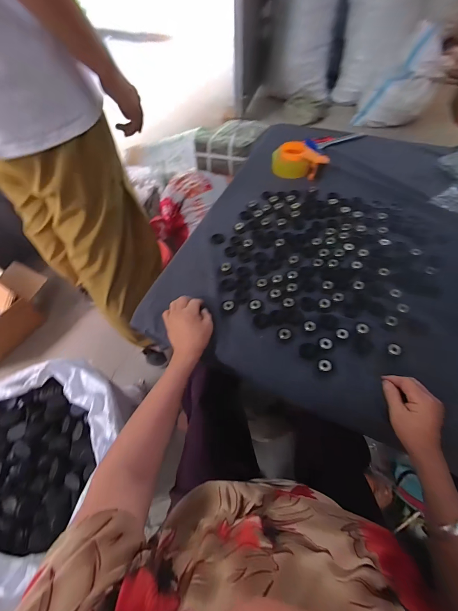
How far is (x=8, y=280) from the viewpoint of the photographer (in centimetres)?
115.7

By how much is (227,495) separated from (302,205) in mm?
677

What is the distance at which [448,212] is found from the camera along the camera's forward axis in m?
0.715

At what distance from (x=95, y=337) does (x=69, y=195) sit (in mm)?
650

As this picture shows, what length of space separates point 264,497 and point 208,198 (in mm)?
1028

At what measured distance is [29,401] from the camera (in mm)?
531

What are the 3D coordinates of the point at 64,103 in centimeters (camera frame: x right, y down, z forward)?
(-27.8, -34.1, 45.7)

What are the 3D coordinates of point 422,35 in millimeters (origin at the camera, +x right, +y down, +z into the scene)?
(1152, -1604, 1616)

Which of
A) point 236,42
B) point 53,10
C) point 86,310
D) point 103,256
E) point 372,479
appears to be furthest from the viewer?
point 236,42

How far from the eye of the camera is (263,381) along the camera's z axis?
0.504m

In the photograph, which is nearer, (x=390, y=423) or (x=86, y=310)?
(x=390, y=423)

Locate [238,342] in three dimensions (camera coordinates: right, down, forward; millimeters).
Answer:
(18, 71, 526)

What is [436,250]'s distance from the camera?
727 mm

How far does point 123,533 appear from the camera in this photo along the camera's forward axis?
0.851 feet

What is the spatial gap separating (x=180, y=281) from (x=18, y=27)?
439mm

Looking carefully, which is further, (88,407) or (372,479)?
(372,479)

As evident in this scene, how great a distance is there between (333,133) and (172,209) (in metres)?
0.663

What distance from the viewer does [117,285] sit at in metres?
0.721

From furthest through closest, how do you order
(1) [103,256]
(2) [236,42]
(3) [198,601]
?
(2) [236,42] → (1) [103,256] → (3) [198,601]

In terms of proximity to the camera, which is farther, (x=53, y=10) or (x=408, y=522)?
(x=408, y=522)

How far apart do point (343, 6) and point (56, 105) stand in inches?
96.28

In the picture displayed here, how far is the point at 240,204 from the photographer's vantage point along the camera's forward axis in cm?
76.9

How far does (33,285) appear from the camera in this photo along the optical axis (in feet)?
3.976
